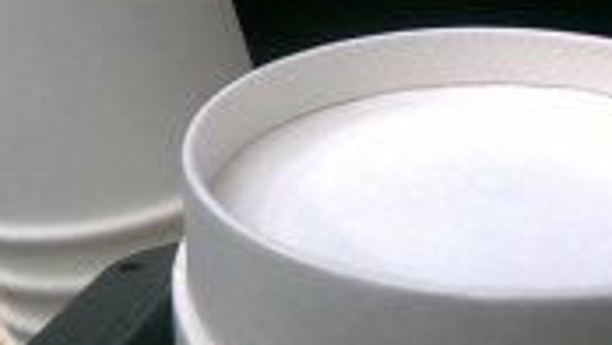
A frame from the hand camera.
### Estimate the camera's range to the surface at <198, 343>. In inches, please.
about 2.7 inches

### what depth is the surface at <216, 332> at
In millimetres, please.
about 67 millimetres

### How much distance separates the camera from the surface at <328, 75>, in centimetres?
about 9.4 centimetres

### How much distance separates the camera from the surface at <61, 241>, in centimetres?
about 16.9 centimetres

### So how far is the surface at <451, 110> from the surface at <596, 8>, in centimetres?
about 163.7 centimetres

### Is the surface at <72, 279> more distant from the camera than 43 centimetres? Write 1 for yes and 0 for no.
0

